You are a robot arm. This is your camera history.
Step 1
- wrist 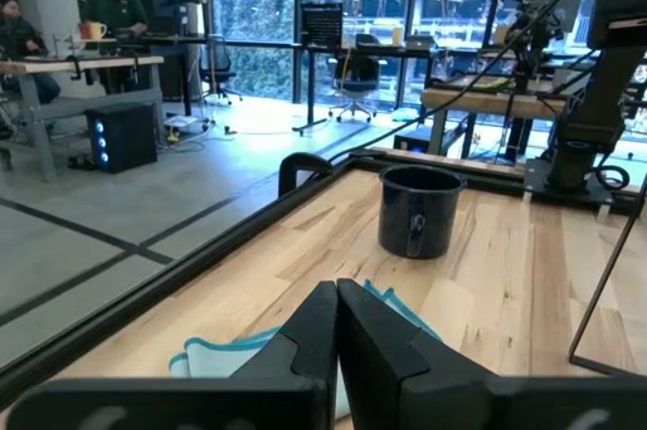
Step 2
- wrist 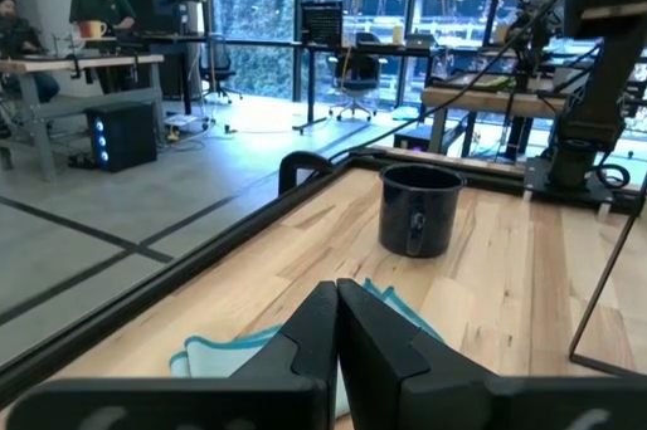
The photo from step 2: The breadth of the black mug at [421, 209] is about 3.4 inches.
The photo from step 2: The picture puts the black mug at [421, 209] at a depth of 18.4 inches.
